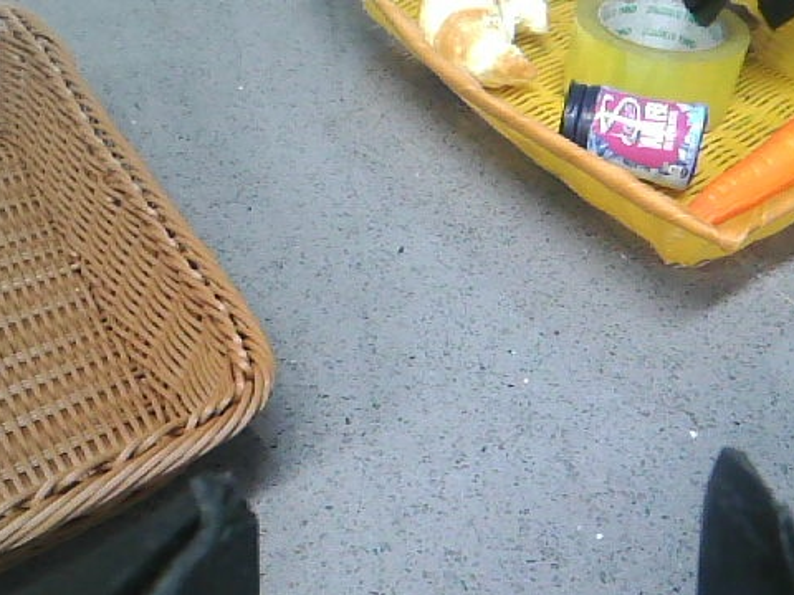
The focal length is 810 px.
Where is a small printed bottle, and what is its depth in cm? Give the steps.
Position in the image: (650, 136)
Edge pixels: (563, 117), (698, 149)
Span in pixels = √((698 - 563)² + (149 - 117)²) = 139 px
Real span ≈ 7.5 cm
Depth = focal length × real span / span in pixels = 810 × 7.5 / 139 = 43.7 cm
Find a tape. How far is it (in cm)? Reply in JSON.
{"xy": [647, 48], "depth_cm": 48.0}
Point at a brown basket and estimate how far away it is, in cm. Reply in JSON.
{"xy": [121, 356], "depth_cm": 35.8}
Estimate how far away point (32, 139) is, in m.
0.427
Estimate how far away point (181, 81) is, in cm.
53.4
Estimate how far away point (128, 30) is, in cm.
57.4
